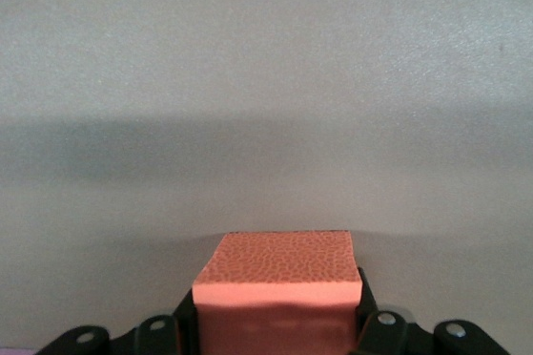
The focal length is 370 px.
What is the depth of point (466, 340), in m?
0.101
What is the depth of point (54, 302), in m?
0.183
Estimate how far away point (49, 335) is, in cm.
18.6
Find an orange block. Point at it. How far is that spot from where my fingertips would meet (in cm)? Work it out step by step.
Where the fingertips would meet: at (283, 282), depth ~ 16.4 cm
Orange block: at (276, 295), depth ~ 12.1 cm
Forward = object depth - fingertip depth = 12.1 - 16.4 = -4.3 cm
Right of the fingertips ~ 0.1 cm
Down from the fingertips ~ -1.1 cm
Straight-line distance = sqrt(forward**2 + right**2 + down**2) = sqrt((-4.3)**2 + 0.1**2 + (-1.1)**2) = 4.4 cm
